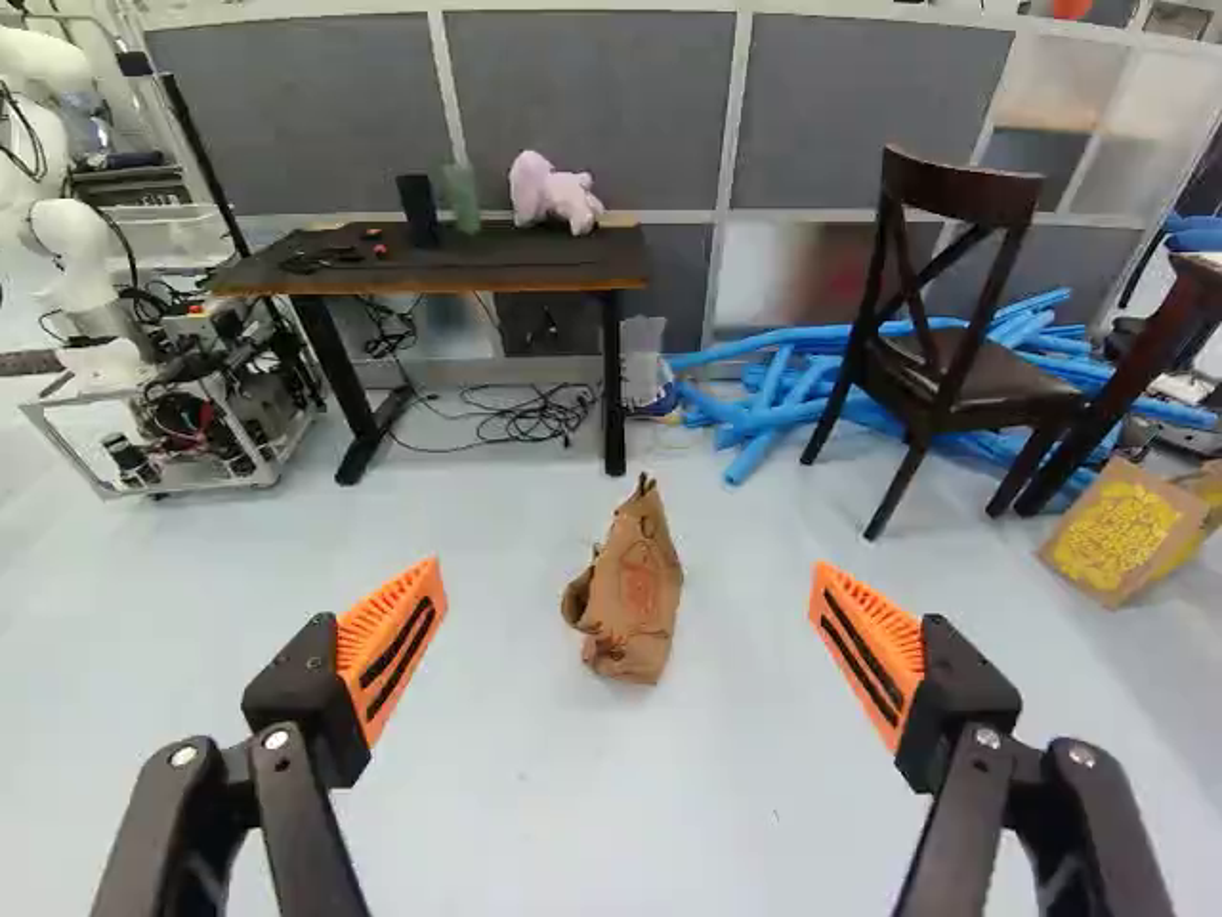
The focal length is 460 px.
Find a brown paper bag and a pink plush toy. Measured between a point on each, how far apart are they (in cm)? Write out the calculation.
Brown paper bag: pixel (621, 602), depth ~ 91.7 cm
Pink plush toy: pixel (545, 191), depth ~ 142.4 cm
Offset in the image plane ~ 117.1 cm
Depth offset = 142.4 - 91.7 = 50.7 cm
Distance = sqrt(offset in the image plane**2 + depth offset**2) = sqrt(117.1**2 + 50.7**2) = 127.6 cm
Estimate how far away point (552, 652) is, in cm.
106.9
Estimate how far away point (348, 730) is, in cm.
11.7
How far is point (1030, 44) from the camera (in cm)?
135.2
